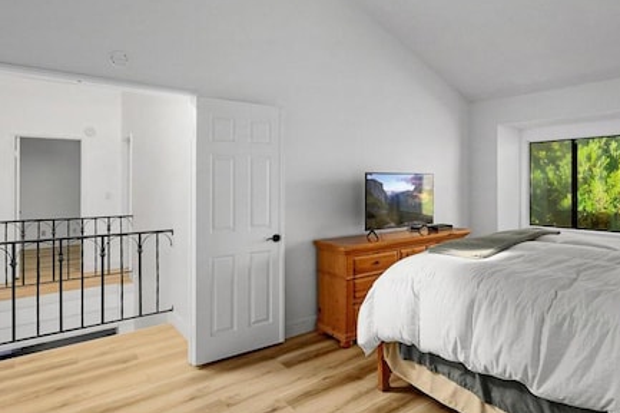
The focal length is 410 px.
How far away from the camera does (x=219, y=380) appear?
300 centimetres

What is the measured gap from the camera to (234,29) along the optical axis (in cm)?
330

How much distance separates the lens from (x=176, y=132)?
383cm

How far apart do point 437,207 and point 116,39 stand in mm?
3493

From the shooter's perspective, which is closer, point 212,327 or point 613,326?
point 613,326

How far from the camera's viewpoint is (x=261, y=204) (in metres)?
3.43

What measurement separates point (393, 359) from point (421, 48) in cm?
314

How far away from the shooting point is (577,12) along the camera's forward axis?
290 cm

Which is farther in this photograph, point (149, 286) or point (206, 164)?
point (149, 286)

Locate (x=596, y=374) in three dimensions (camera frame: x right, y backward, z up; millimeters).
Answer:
(1087, -1491, -638)

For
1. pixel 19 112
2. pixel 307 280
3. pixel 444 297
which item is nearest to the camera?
pixel 444 297

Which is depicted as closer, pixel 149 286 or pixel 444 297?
pixel 444 297

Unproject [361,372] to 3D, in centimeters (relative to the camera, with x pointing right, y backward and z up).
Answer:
(38, -295, -114)

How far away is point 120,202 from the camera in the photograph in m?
6.86

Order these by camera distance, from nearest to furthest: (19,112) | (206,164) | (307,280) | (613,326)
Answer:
(613,326)
(206,164)
(307,280)
(19,112)

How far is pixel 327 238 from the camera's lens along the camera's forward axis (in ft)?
12.7

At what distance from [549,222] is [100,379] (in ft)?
15.0

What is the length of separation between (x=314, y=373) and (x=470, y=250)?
1.39 m

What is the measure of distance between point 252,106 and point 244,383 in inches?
78.2

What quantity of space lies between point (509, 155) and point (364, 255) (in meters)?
2.50

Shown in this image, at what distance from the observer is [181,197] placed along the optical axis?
3927 millimetres

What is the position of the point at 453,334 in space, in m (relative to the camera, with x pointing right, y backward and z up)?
(0.72, -2.04, -0.64)

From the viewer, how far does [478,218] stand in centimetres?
488
